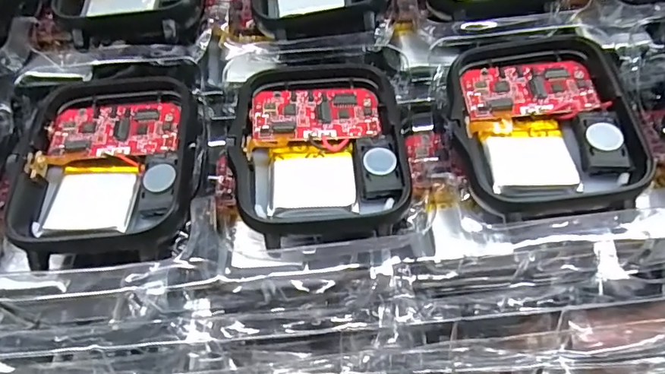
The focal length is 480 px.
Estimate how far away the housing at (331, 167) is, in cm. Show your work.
Endpoints: (325, 64), (325, 242)
Actual size ~ 4.1 cm
Apparent size = 242 - 64 = 178 px
Distance from the camera = focal length * actual size / apparent size = 480 * 4.1 / 178 = 11.1 cm
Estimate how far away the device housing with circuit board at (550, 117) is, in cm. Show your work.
Endpoints: (444, 127), (643, 127)
Actual size ~ 4.5 cm
Apparent size = 643 - 444 = 199 px
Distance from the camera = focal length * actual size / apparent size = 480 * 4.5 / 199 = 10.9 cm
